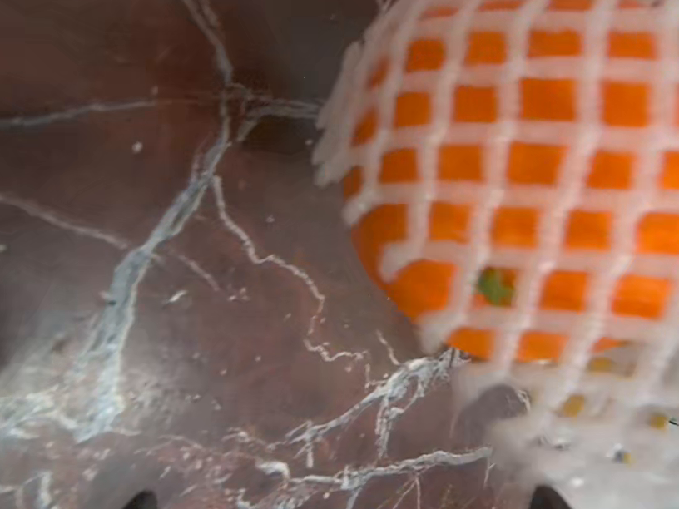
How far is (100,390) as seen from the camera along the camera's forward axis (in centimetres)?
13.1

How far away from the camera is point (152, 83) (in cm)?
11.9

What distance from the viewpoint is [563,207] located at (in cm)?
8.1

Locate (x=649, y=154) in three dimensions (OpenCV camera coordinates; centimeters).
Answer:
(4.3, -1.3, 7.6)

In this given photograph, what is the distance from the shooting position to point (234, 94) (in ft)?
0.444

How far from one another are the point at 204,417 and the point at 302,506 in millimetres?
63

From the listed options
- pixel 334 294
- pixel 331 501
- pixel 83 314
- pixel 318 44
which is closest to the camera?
pixel 83 314

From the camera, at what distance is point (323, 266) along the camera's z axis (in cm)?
17.6

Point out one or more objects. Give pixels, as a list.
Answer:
- foam net [669, 458]

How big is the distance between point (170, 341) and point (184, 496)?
0.144 feet

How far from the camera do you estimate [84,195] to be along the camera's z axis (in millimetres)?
115

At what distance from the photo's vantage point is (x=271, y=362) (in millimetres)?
170

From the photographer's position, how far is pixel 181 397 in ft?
0.487

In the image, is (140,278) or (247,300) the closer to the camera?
(140,278)

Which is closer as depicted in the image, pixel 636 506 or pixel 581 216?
pixel 581 216

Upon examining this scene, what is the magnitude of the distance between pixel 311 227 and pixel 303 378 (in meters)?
0.047

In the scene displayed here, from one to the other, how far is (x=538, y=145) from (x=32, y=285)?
0.323 feet

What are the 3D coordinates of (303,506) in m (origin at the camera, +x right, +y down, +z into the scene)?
(-0.012, 0.079, 0.199)
